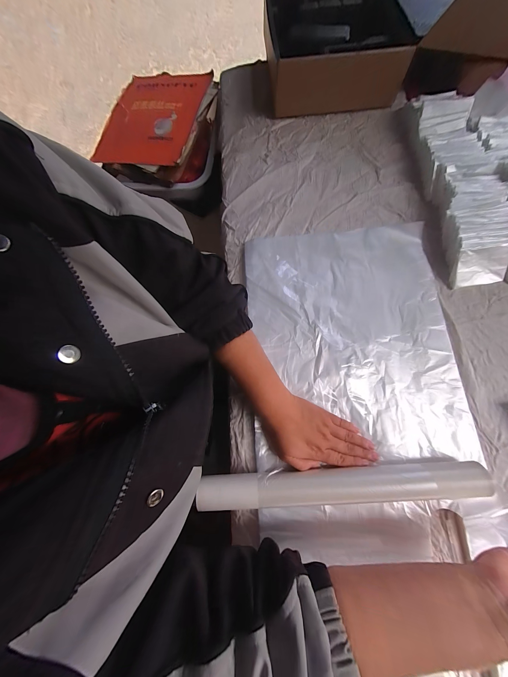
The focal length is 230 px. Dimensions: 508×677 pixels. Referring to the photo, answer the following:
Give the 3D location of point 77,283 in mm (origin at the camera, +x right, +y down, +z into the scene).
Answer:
(-113, -35, 148)

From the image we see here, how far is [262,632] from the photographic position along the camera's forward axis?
170 millimetres

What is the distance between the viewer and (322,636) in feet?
0.568

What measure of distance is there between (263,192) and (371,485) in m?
0.526

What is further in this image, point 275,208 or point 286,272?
point 275,208

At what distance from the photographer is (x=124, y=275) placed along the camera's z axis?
19.0 centimetres

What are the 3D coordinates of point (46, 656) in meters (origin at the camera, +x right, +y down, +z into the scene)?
(-0.111, 0.170, 0.123)

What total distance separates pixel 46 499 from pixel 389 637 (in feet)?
0.901

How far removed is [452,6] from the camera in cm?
38.5

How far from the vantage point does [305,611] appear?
18.4 centimetres

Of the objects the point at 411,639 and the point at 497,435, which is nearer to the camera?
the point at 411,639

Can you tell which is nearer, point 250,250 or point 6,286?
point 6,286

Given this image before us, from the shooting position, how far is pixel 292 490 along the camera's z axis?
292mm

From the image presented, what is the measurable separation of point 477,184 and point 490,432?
1.338 feet

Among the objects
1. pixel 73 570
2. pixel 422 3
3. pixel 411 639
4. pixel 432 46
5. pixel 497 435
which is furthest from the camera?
pixel 422 3

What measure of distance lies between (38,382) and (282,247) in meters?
0.390

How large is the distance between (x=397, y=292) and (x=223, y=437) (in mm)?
409

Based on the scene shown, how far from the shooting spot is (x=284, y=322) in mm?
380

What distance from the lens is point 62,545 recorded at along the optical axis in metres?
0.108

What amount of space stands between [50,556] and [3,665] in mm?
72

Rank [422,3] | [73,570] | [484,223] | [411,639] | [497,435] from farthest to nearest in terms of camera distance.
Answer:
1. [422,3]
2. [484,223]
3. [497,435]
4. [411,639]
5. [73,570]

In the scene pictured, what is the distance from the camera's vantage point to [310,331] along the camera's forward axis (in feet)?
1.228

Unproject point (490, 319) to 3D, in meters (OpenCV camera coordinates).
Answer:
(0.385, -0.030, 0.375)
